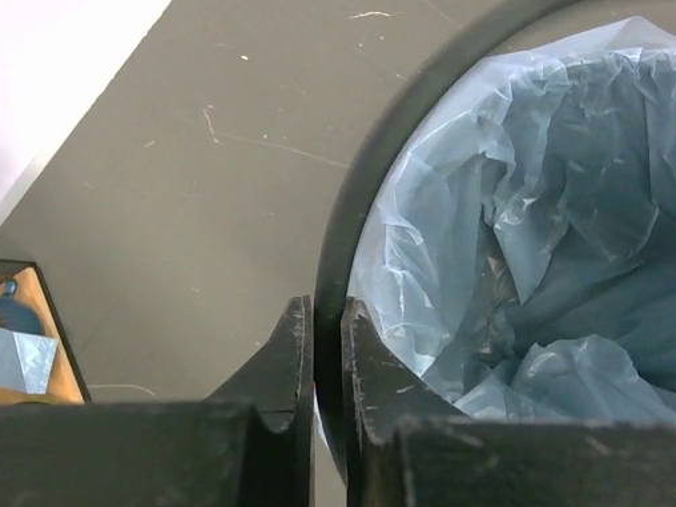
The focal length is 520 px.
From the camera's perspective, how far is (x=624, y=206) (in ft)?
1.11

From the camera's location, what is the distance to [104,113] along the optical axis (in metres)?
0.57

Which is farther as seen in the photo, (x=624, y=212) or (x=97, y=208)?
(x=97, y=208)

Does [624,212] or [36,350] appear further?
[36,350]

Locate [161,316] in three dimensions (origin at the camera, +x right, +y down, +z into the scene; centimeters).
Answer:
(-18.2, 6.4, 53.2)

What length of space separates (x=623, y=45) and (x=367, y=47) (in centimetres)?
31.7

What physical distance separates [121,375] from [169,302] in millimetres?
93

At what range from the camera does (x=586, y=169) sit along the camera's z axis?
33.0 centimetres

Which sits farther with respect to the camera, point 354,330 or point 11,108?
point 11,108

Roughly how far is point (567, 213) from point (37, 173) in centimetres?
55.3

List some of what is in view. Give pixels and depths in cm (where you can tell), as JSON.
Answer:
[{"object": "hoop", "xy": [355, 192]}, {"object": "bag", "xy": [588, 232], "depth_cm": 35.8}]

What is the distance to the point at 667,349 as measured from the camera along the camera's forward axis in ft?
0.94

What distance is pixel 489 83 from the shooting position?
228 mm

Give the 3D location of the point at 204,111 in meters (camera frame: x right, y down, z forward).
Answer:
(-0.141, -0.150, 0.541)

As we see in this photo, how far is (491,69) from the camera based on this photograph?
229mm

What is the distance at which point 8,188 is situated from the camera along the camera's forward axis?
59.2cm

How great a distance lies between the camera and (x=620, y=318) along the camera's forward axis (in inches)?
12.83

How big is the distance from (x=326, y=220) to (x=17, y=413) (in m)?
0.47
